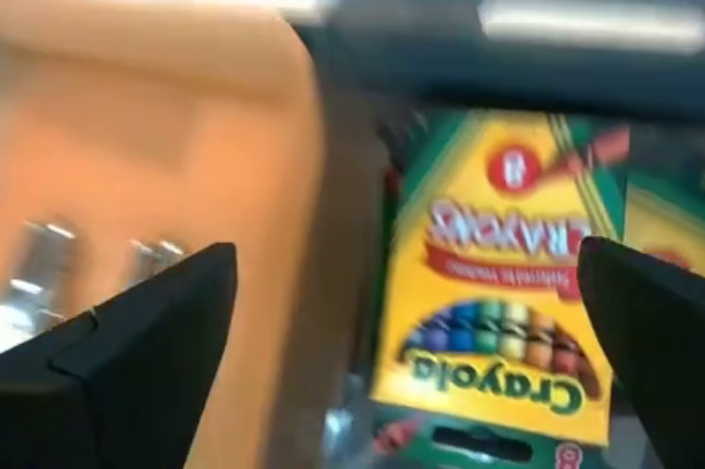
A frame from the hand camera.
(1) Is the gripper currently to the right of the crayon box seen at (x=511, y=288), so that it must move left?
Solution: No.
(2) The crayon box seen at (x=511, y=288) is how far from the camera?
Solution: Its depth is about 16.5 centimeters.
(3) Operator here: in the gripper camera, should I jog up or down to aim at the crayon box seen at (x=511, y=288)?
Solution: Needs to go down.
